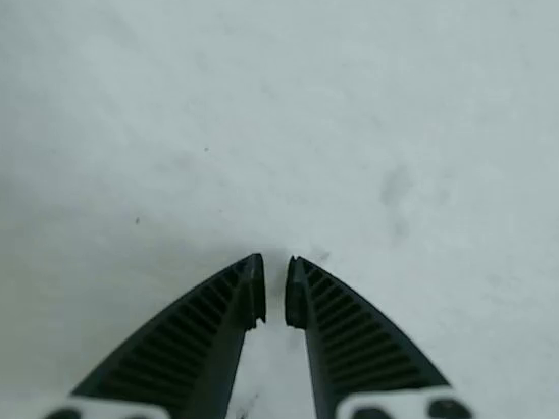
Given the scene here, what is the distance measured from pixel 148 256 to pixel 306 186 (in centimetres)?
4.6

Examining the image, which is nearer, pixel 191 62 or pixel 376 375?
pixel 376 375

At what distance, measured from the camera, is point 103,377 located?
8.4cm

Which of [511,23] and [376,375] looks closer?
[376,375]

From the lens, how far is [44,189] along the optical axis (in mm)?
119

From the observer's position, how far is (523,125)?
12.4 cm

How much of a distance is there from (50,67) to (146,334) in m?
0.066

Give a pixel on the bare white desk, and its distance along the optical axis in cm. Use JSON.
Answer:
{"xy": [276, 83], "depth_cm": 11.5}

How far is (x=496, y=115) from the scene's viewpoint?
0.123 metres

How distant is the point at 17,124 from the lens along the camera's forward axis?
0.113 meters

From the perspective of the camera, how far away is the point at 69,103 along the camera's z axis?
112 millimetres

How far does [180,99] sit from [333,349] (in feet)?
0.225

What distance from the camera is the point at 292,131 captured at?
0.119m

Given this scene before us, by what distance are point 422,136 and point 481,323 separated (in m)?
0.060

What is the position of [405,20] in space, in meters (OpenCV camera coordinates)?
(0.032, -0.048, 0.115)

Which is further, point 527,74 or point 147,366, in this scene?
point 527,74

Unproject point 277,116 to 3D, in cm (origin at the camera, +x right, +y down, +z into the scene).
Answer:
(0.0, -2.4, 11.7)

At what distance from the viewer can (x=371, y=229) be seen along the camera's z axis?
12.7 cm
